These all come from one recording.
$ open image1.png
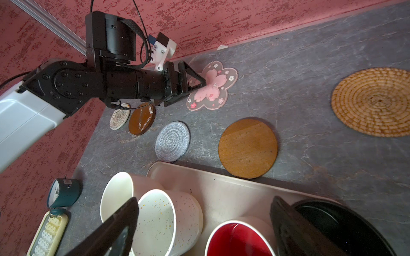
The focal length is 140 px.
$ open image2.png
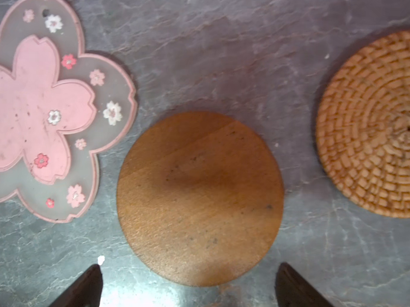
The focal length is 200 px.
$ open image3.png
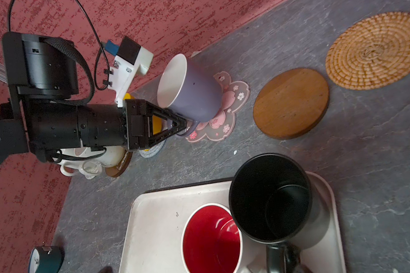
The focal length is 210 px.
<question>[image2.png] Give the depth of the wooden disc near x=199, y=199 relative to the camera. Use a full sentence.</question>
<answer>The wooden disc near x=199, y=199 is at a depth of 13.2cm.</answer>
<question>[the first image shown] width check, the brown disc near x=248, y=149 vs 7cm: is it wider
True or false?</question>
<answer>True</answer>
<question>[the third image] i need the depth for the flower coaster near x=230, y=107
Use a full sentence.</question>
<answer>The flower coaster near x=230, y=107 appears at a camera distance of 39.9cm.</answer>
